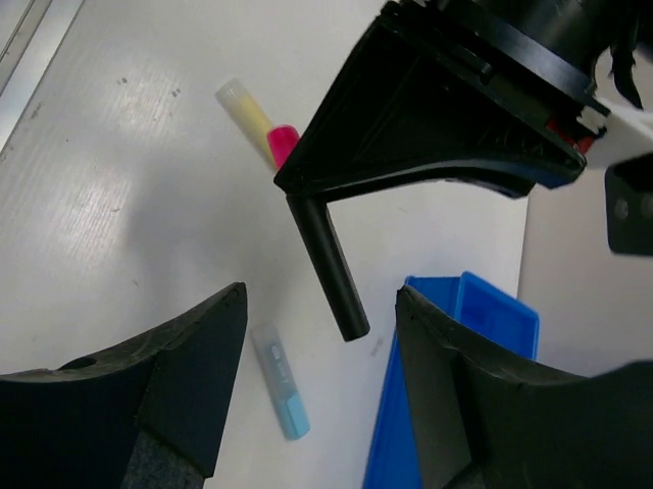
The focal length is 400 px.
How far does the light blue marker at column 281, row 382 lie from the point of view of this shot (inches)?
Approx. 14.7 inches.
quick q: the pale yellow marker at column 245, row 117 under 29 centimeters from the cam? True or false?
False.
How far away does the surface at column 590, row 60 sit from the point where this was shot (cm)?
Approx. 16.8 centimeters.
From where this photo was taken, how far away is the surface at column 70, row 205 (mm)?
Approx. 287 millimeters.
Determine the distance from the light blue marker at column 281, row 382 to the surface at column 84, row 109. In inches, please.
Approx. 11.0 inches.
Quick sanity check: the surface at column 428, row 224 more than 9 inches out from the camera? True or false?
True.
